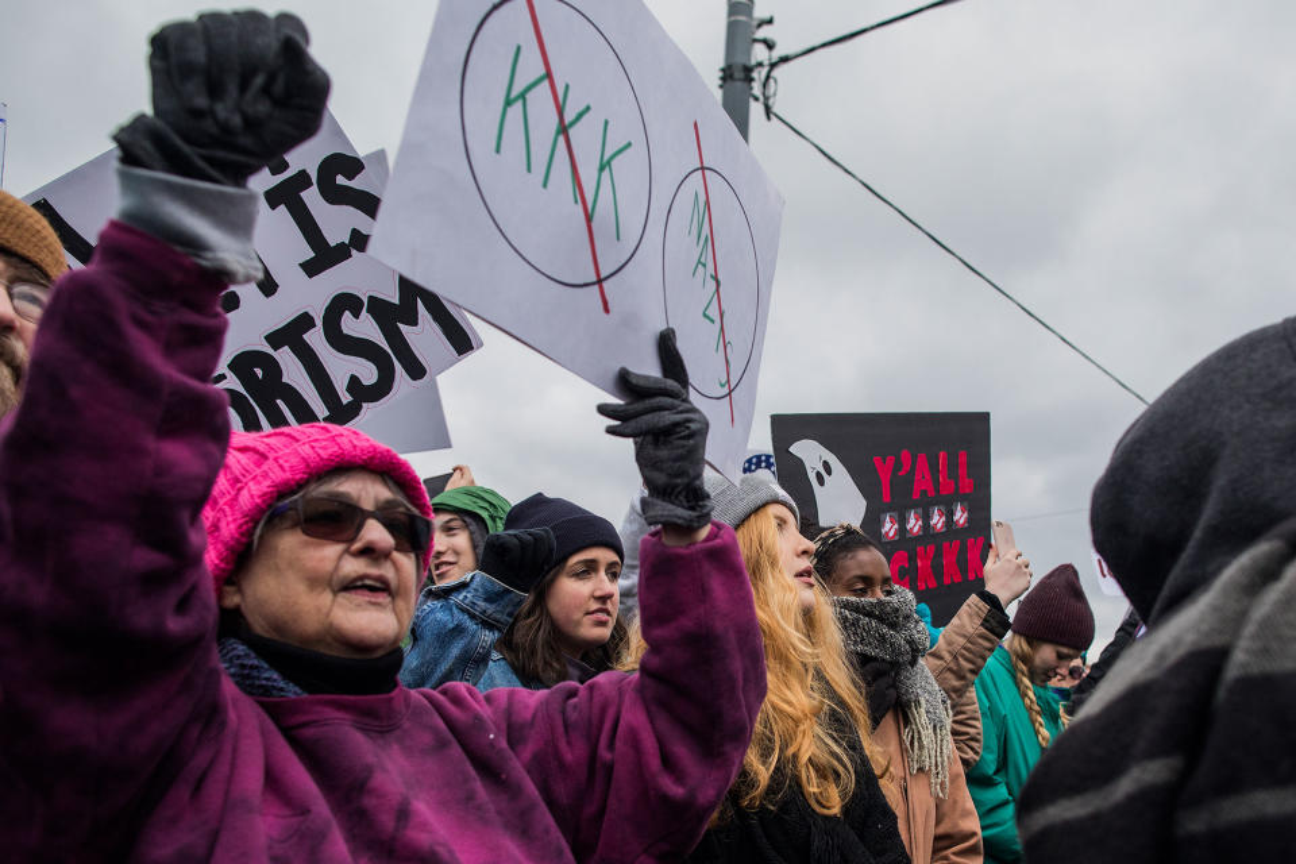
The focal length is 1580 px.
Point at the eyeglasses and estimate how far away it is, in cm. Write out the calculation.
Position in the image: (354, 519)
Edge pixels: (270, 508), (431, 532)
Size in pixels = sqrt((431 - 270)^2 + (532 - 508)^2) = 163 px
Actual size ≈ 12.1 cm
Depth = focal length * actual size / size in pixels = 1580 * 12.1 / 163 = 117.3 cm
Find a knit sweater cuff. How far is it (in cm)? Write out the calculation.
Position in the image: (195, 219)
Edge pixels: (118, 177), (259, 258)
Size in pixels = sqrt((259 - 118)^2 + (258 - 177)^2) = 163 px
Actual size ≈ 10.0 cm
Depth = focal length * actual size / size in pixels = 1580 * 10.0 / 163 = 96.9 cm
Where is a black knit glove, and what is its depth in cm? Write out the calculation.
Position in the image: (227, 97)
Edge pixels: (122, 159), (308, 41)
Size in pixels = sqrt((308 - 122)^2 + (159 - 41)^2) = 220 px
Actual size ≈ 13.7 cm
Depth = focal length * actual size / size in pixels = 1580 * 13.7 / 220 = 98.4 cm
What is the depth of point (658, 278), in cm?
128.2
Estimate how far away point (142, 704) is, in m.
0.982
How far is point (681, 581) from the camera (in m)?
1.207
